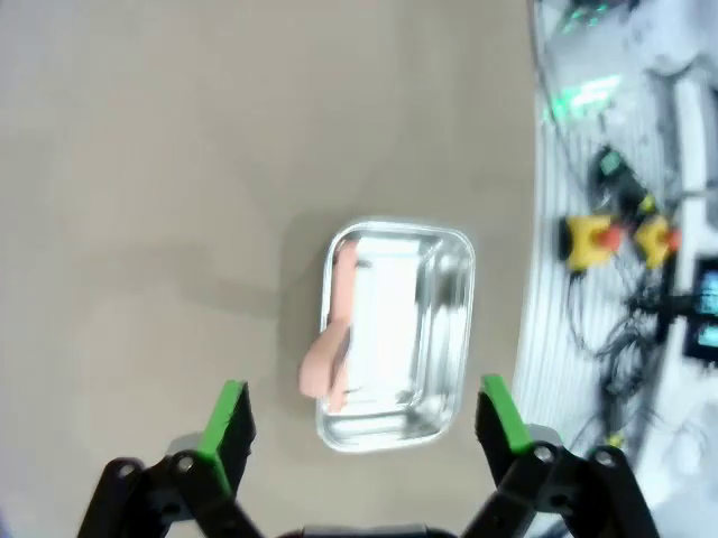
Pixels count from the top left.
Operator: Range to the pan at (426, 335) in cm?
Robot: 38.9 cm
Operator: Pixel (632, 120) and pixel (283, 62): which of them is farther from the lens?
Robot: pixel (632, 120)
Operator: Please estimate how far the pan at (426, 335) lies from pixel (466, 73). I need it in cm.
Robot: 27.1 cm
